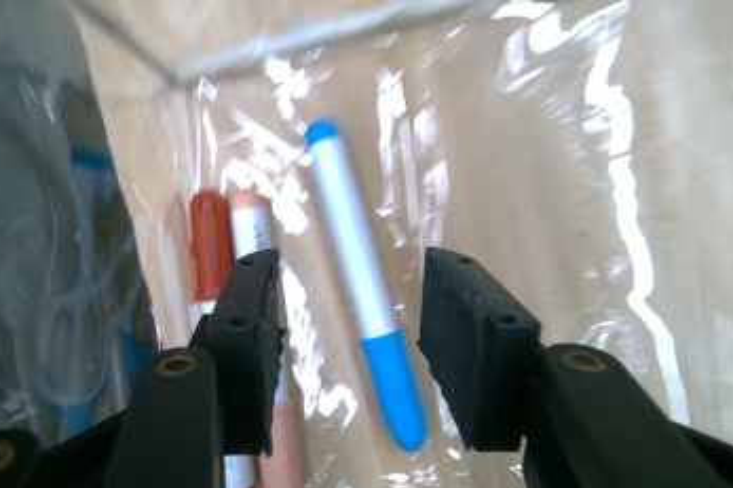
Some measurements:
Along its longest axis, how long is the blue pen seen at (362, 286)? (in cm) 13.7 centimeters.
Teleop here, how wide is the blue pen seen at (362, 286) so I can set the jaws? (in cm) 1.4 centimeters.
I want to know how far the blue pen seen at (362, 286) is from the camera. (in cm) 17.8 centimeters.
